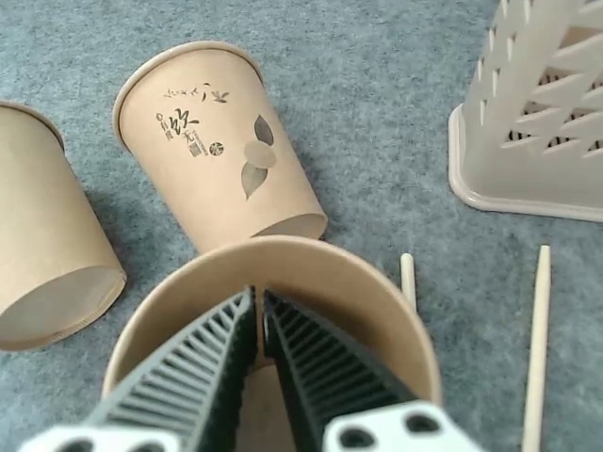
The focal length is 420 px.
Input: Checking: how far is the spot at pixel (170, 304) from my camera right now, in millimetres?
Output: Roughly 114 millimetres from the viewpoint.
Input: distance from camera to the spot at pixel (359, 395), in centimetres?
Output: The depth is 8.4 centimetres.
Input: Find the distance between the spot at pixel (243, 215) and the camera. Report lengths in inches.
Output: Looks like 6.2 inches.
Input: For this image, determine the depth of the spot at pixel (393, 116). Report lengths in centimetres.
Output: 25.0 centimetres or so.
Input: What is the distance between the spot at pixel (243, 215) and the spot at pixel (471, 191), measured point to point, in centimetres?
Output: 12.2 centimetres or so.
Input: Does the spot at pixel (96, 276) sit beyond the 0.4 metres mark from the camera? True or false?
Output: False
